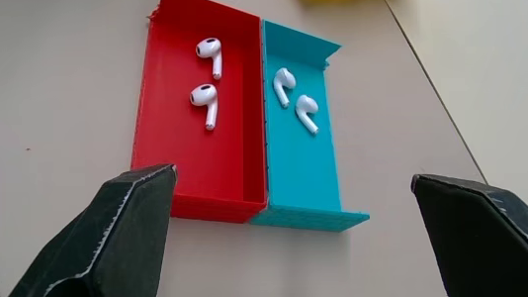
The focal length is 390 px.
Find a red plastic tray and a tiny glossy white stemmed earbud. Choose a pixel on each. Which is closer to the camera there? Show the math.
Red plastic tray: at (220, 164), depth ≈ 25.4 cm
Tiny glossy white stemmed earbud: at (307, 105), depth ≈ 30.0 cm
Depths: 25.4 < 30.0
Closer to the camera: red plastic tray
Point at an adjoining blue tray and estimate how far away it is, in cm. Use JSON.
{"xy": [305, 199], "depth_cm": 27.1}
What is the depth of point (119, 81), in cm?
25.3
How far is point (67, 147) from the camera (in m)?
0.221
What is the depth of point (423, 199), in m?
0.097
